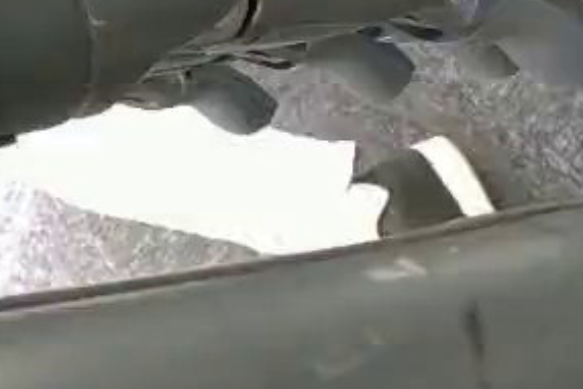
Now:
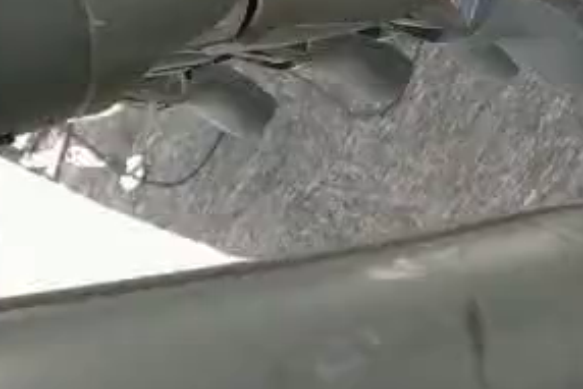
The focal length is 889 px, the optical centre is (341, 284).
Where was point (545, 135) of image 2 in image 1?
out of view
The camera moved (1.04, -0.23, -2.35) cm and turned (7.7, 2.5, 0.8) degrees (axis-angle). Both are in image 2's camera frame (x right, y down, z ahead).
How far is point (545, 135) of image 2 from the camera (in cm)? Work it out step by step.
In image 1: out of view, so can't triangulate
Depth by eye ≈ 88.7 cm
